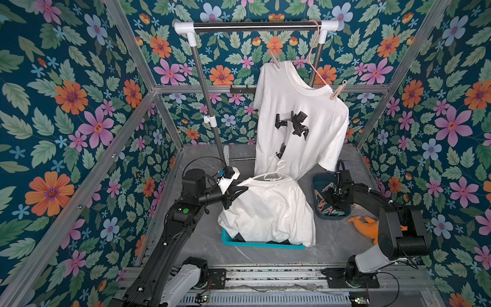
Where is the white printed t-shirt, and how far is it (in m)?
(300, 124), 0.768 m
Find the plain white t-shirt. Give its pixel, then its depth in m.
(273, 207), 0.755 m
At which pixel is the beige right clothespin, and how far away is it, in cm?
(340, 90), 59.1 cm
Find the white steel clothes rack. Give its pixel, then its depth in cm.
(191, 29), 52.6 cm
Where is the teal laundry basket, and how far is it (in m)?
(237, 241), 0.807 m
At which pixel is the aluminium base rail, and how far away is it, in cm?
(273, 285), 74.1 cm
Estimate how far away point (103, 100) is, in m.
0.675
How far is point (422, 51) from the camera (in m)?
0.787
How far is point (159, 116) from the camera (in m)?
1.043
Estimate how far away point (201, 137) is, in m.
1.214
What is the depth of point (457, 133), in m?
0.649
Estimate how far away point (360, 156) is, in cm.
122.7
